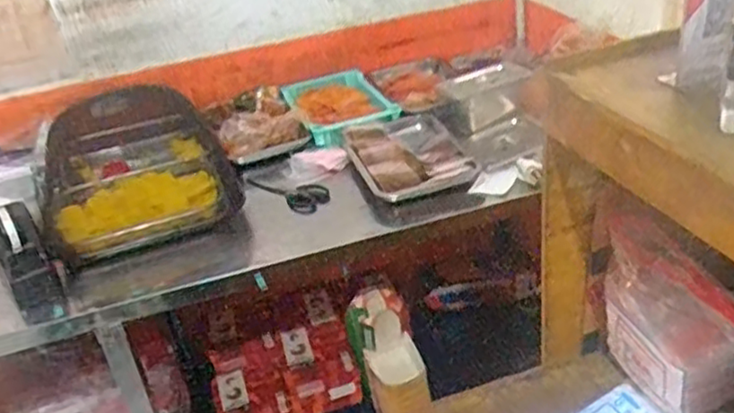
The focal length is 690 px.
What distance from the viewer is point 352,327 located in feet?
4.96

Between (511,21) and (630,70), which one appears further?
(511,21)

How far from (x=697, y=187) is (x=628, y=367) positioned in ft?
1.15

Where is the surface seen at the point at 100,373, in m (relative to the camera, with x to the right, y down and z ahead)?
(-0.530, 0.331, 1.362)

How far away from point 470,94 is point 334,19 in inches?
16.90

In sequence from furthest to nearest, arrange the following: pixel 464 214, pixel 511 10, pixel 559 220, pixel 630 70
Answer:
pixel 511 10
pixel 464 214
pixel 559 220
pixel 630 70

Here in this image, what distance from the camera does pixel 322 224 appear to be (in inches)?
47.29

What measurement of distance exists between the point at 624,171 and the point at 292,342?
1.18m

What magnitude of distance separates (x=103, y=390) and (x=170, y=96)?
2.121ft

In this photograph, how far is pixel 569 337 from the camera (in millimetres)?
849

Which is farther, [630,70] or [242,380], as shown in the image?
[242,380]

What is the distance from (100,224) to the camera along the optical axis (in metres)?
1.25

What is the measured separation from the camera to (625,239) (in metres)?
0.70

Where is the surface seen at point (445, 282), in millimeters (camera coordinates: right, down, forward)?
(184, 177, 1603)

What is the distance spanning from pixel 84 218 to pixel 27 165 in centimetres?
16.4

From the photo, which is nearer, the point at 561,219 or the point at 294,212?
the point at 561,219

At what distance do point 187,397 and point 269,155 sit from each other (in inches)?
22.48

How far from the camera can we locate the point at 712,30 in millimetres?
567

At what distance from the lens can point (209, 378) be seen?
154.7 centimetres

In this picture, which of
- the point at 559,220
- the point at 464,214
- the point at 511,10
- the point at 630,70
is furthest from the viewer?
the point at 511,10

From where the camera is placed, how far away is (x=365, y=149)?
1273 millimetres

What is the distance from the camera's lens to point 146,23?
1.44 m

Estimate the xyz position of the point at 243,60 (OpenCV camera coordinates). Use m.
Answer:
(-0.286, -0.338, 1.591)
